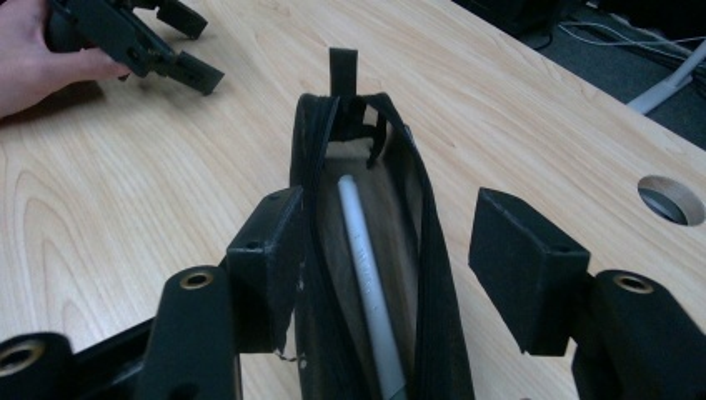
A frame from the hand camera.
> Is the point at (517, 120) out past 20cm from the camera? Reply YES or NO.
YES
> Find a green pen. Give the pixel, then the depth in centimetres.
I don't see a green pen.
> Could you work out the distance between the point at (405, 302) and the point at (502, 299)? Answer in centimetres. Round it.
Best guess: 14cm.
